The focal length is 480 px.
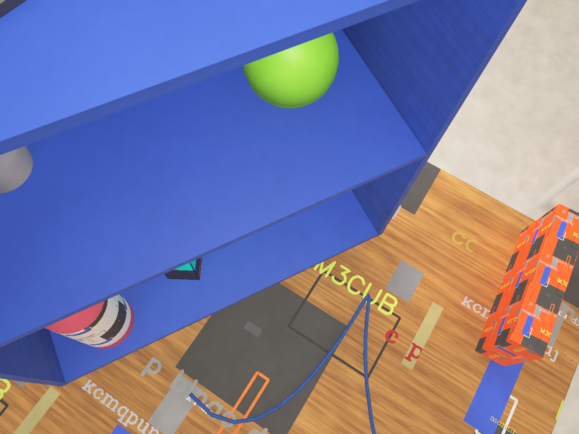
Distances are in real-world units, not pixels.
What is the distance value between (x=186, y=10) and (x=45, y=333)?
1.484 feet

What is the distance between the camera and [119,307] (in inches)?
19.76

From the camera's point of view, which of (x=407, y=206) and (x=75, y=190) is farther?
(x=407, y=206)

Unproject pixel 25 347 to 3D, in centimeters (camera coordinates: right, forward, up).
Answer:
(-25.6, 46.6, -12.7)

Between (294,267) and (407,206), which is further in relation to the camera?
(407,206)

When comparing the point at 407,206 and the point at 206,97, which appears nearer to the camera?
the point at 206,97

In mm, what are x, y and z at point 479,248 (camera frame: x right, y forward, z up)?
(242, 612, -40)

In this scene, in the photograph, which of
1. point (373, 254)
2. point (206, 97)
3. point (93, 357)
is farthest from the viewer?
point (373, 254)

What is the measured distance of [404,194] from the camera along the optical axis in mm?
502

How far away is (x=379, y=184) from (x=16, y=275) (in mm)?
363

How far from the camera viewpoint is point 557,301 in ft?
1.63

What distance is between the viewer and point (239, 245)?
1.948 ft

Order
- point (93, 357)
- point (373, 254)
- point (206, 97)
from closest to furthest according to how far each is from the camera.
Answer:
1. point (206, 97)
2. point (93, 357)
3. point (373, 254)

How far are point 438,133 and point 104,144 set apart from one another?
279 millimetres

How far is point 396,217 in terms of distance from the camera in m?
0.62

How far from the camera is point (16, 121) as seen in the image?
181 millimetres

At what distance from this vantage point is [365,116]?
0.43 meters

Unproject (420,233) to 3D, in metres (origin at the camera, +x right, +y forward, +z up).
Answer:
(0.169, 0.617, -0.022)

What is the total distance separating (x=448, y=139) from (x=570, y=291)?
1.01 meters

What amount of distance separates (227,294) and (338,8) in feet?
1.37

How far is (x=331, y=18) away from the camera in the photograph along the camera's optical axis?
206 mm

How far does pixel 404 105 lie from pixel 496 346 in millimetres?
281

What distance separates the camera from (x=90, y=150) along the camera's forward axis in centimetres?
40.7
